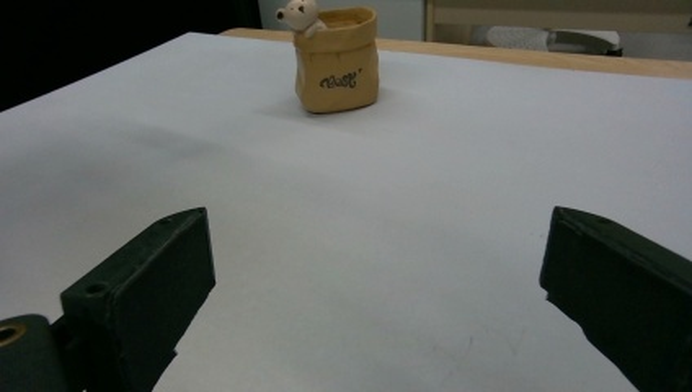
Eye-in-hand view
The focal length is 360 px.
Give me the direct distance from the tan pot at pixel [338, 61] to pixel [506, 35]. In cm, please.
I'd say 168.4 centimeters.
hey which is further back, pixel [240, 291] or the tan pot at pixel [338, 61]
The tan pot at pixel [338, 61], I'd say.
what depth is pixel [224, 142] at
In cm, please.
32.3 centimeters, roughly.
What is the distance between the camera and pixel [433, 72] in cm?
38.1 centimeters from the camera.
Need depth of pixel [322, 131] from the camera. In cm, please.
I'd estimate 31.6 centimeters.
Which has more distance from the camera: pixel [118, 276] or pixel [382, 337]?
I think pixel [382, 337].
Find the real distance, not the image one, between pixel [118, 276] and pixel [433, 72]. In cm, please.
Looks like 37.7 centimeters.
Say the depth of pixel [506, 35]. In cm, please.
The depth is 165.5 centimeters.
